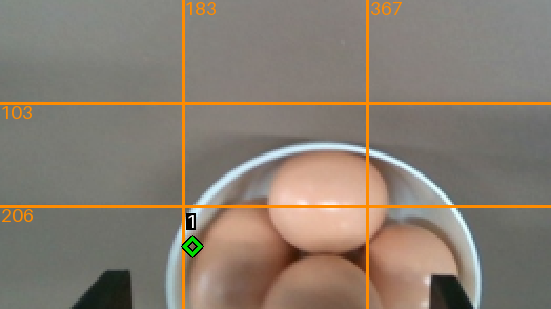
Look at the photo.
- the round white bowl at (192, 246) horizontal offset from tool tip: 38 mm to the left.
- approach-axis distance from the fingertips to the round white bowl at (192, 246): 33 mm.
